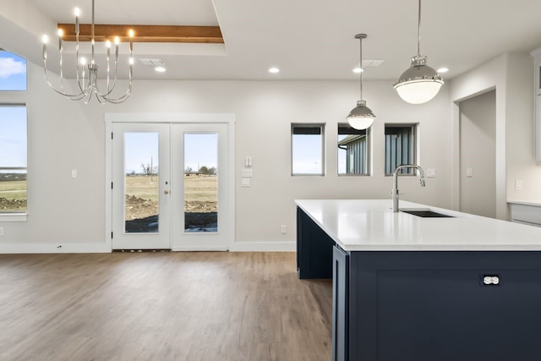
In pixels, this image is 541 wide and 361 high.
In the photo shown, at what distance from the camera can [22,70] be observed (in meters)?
5.01

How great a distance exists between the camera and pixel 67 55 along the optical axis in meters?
4.19

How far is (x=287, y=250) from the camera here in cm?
514

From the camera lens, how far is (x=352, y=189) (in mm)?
5199

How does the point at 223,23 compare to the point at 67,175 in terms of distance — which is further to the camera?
the point at 67,175

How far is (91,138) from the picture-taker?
5.08m

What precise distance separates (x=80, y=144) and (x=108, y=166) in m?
0.53

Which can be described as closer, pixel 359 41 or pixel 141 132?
pixel 359 41

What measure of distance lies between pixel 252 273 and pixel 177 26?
9.74ft

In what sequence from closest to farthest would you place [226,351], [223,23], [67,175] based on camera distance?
[226,351] → [223,23] → [67,175]

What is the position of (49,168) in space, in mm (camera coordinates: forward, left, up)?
(5051, 3232, 173)

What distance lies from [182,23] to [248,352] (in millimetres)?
3461

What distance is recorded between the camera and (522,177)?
3.97 metres

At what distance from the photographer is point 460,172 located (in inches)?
201

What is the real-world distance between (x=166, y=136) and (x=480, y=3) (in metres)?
4.07

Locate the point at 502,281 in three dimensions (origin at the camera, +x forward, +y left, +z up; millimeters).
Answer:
(1521, -1022, -447)

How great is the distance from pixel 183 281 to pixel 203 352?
1.54m

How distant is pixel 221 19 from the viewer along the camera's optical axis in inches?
125

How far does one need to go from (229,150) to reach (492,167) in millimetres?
3831

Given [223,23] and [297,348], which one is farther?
[223,23]

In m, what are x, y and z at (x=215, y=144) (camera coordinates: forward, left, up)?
(5.17, 0.83, 0.54)

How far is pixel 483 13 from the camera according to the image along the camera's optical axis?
3.01 meters

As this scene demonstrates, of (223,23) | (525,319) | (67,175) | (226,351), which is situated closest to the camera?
(525,319)
